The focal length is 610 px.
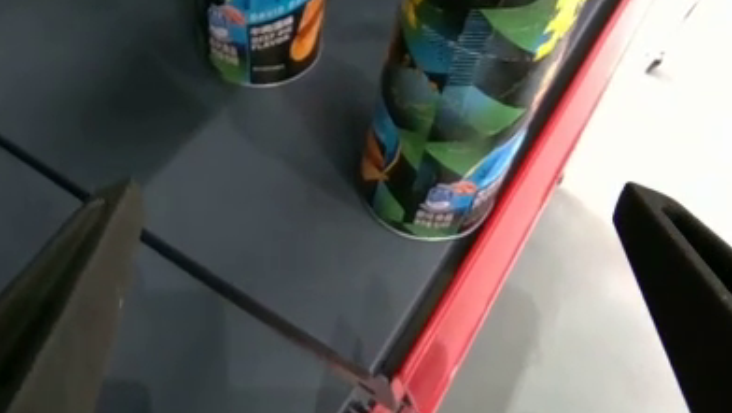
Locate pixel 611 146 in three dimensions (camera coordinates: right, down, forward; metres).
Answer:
(0.609, -0.145, 1.593)

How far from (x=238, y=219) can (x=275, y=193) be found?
0.88 inches

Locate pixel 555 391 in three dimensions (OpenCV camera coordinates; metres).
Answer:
(0.365, 0.362, 1.214)

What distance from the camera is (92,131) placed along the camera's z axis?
307mm

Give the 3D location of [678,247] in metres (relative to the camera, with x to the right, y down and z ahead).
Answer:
(0.053, 0.007, 0.108)

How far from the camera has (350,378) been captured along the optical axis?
25.5cm

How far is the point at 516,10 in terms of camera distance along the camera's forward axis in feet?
0.635

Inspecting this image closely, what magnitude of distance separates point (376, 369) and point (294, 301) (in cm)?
4.6

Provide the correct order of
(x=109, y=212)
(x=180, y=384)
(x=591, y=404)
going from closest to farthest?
(x=109, y=212), (x=180, y=384), (x=591, y=404)

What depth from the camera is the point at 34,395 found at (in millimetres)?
77

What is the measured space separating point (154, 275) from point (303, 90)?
0.126 metres

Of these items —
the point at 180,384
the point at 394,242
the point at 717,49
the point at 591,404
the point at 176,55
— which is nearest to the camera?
the point at 180,384

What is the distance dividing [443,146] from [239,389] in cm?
12.6

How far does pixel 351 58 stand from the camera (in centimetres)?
34.7

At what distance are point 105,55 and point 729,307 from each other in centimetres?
32.4

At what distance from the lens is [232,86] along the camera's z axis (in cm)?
33.1

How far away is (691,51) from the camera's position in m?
1.755

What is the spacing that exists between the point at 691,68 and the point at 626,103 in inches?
8.95

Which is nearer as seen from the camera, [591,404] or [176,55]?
[176,55]

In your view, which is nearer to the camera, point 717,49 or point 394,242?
point 394,242

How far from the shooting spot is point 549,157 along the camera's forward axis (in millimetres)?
332

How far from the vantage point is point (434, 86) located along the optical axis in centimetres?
22.6
